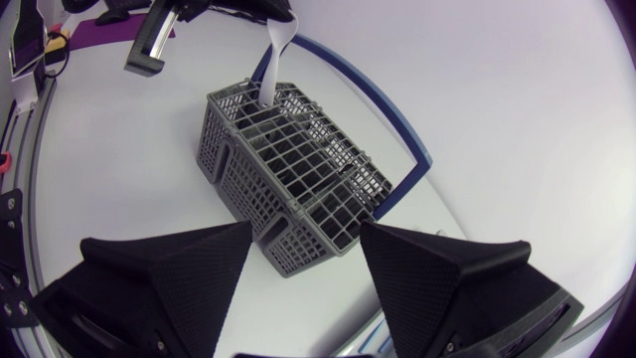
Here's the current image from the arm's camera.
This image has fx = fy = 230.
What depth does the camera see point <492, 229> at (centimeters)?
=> Roughly 52 centimeters.
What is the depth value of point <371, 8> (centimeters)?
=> Roughly 64 centimeters.
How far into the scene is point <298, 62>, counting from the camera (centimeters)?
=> Roughly 71 centimeters.
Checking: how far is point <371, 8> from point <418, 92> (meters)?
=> Roughly 0.36 meters.
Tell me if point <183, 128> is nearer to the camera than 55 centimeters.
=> Yes.
